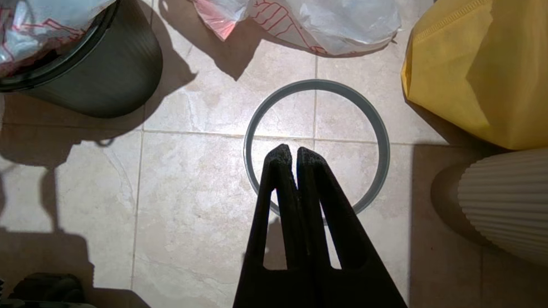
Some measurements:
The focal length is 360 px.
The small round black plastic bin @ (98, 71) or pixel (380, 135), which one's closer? the small round black plastic bin @ (98, 71)
